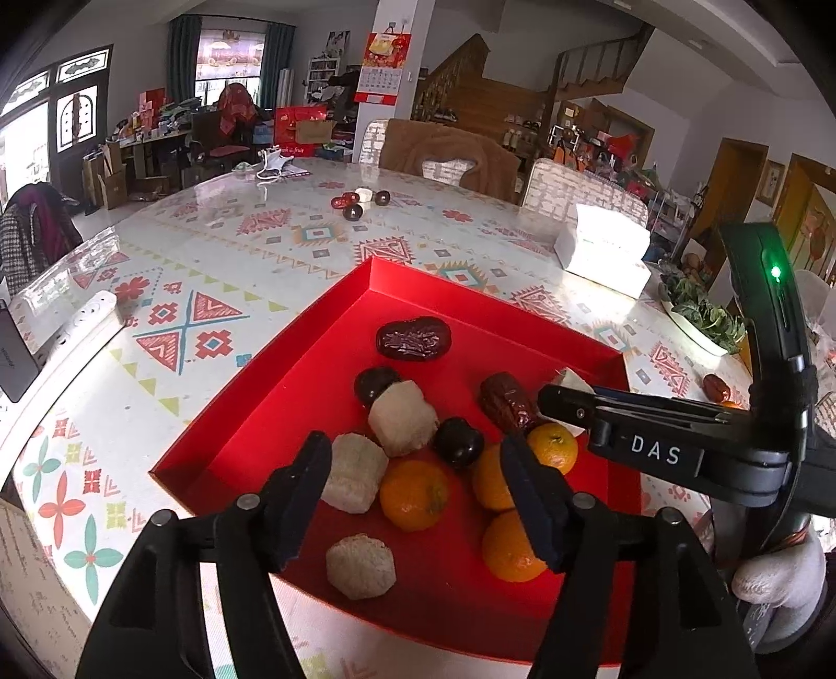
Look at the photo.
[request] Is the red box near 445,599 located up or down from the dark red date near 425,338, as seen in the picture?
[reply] Down
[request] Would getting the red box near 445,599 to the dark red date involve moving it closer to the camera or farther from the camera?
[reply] Farther
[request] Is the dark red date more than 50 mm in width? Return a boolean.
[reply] False
